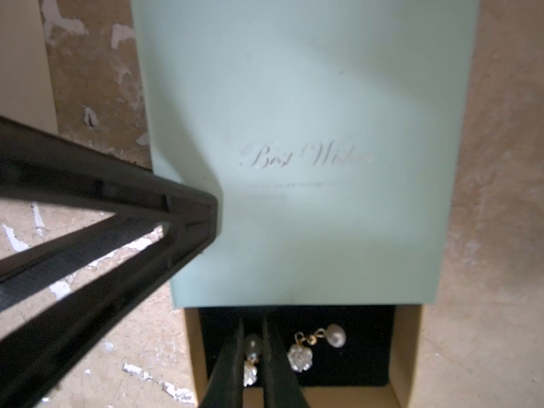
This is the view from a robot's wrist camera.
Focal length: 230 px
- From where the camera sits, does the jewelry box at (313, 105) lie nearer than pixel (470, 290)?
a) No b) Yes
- b
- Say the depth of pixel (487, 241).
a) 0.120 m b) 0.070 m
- a
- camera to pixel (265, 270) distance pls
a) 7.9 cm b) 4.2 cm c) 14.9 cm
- a
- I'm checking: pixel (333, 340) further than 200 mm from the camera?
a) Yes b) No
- b
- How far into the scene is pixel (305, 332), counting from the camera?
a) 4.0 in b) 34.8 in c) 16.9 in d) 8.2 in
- a
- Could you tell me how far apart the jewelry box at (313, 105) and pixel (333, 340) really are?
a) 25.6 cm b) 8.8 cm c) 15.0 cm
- b
